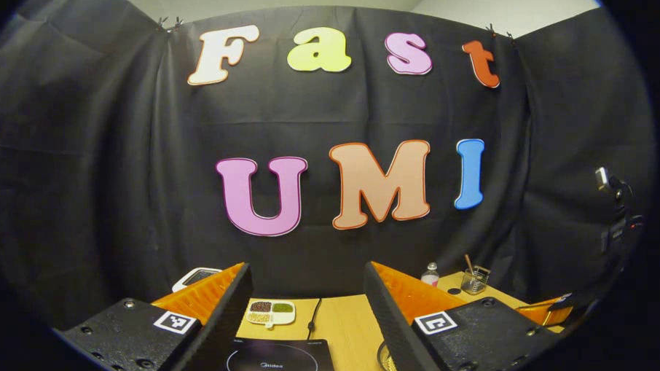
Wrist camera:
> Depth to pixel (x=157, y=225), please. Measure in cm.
66.8
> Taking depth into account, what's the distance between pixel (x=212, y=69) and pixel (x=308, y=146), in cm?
50.4
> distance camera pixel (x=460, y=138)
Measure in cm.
74.1
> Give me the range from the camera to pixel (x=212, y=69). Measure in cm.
67.9
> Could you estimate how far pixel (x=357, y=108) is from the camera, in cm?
70.3
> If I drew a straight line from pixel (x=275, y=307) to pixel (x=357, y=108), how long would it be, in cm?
80.1
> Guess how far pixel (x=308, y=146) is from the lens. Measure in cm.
70.7
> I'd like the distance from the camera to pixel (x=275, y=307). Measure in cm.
68.3
